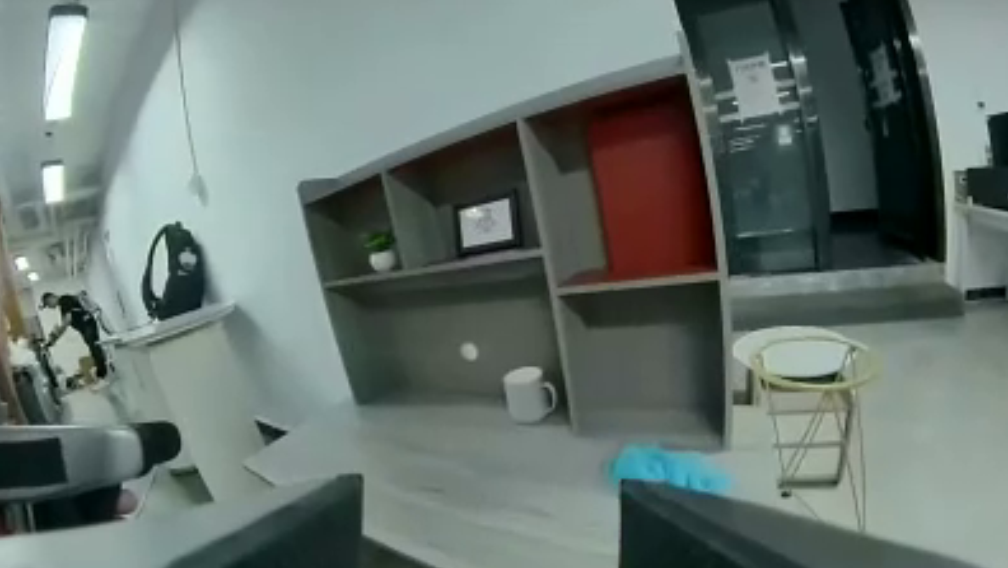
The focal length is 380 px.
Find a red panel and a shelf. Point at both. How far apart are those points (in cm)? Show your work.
Red panel: pixel (647, 189), depth ≈ 58.1 cm
Shelf: pixel (423, 314), depth ≈ 96.2 cm
Offset across the image ≈ 47.5 cm
Depth offset = 96.2 - 58.1 = 38.1 cm
Distance = sqrt(offset across the image^2 + depth offset^2) = sqrt(47.5^2 + 38.1^2) = 60.9 cm
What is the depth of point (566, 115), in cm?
58.1
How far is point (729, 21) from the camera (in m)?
2.32
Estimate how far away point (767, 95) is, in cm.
237.5
